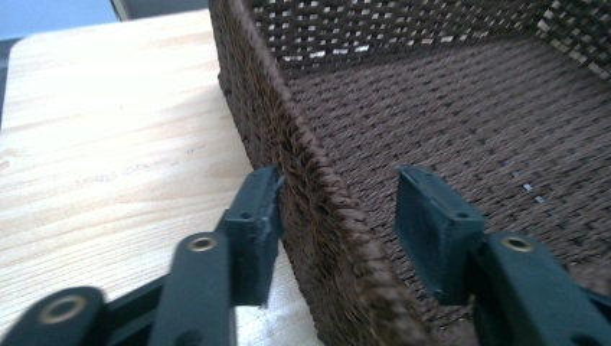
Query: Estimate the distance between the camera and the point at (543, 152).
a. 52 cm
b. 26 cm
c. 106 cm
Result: b
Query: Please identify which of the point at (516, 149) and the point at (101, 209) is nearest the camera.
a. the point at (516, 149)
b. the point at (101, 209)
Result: b
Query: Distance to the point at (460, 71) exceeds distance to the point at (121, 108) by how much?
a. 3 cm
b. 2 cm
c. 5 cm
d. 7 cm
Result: c
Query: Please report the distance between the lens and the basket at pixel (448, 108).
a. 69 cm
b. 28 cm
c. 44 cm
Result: b
